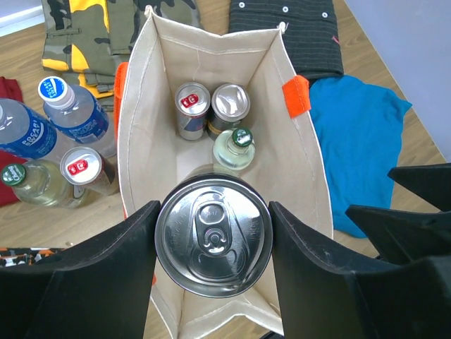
To push the silver-topped beverage can at pixel 230,102 away from the green-capped bottle at pixel 36,181, should I put my hand on the right or left side of the silver-topped beverage can at pixel 230,102, as seen from the camera?
[a] right
[b] left
[b] left
A crop window is centered on the silver-topped beverage can at pixel 230,102. To re-center it on the green-capped bottle at pixel 36,181, which way should it slide, left or right?
[a] left
[b] right
[a] left
Sorting by position in the frame with the lowest in the image listed first, which of the silver-topped beverage can at pixel 230,102 or the green-capped bottle at pixel 36,181 comes first?
[a] the green-capped bottle
[b] the silver-topped beverage can
[a] the green-capped bottle
